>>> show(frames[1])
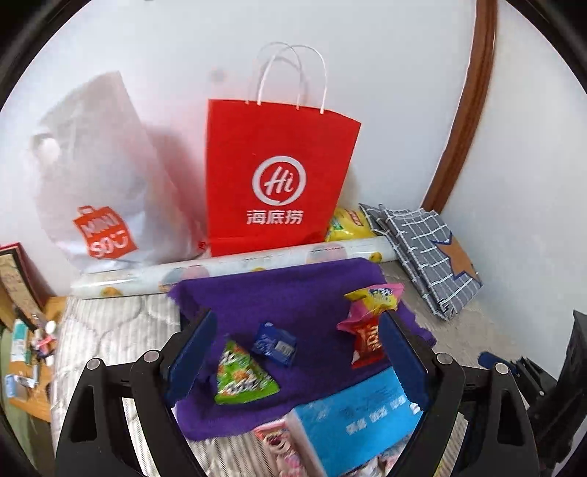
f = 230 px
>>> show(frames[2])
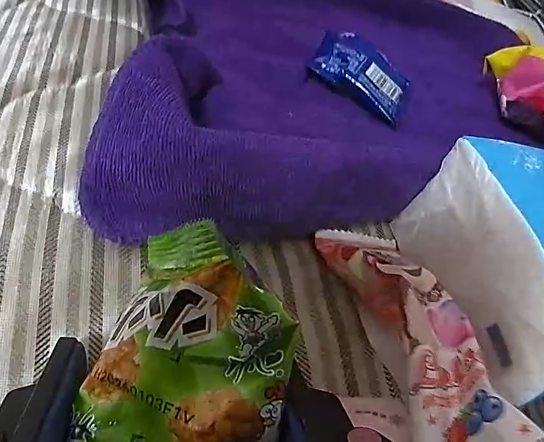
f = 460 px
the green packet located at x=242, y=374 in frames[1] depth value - 207 mm
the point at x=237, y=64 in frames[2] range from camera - 222 mm
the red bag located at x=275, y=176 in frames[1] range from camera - 331 mm
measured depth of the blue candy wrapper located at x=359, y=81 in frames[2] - 223 mm
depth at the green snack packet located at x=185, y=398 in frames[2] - 85 mm
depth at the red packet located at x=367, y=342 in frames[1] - 275 mm
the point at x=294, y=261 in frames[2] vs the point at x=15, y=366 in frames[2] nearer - the point at x=15, y=366 in frames[2]
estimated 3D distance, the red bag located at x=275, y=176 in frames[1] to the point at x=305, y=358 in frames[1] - 266 mm
